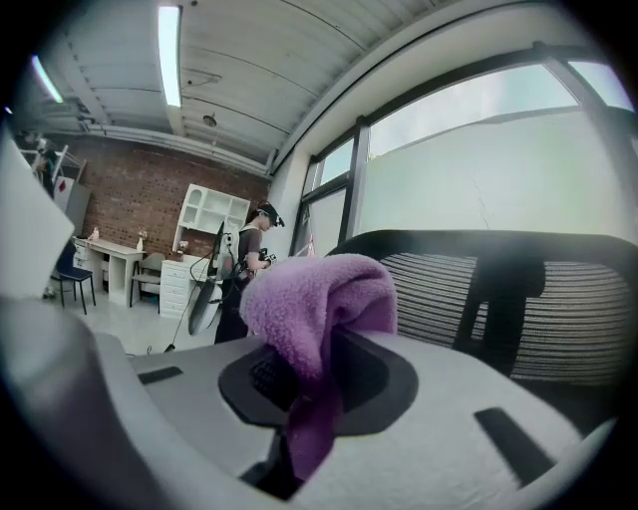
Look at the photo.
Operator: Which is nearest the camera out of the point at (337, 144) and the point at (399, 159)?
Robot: the point at (399, 159)
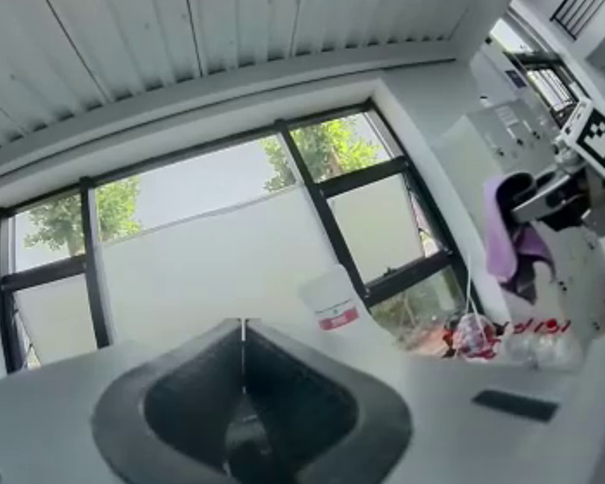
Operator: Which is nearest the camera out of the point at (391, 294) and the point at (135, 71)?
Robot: the point at (135, 71)
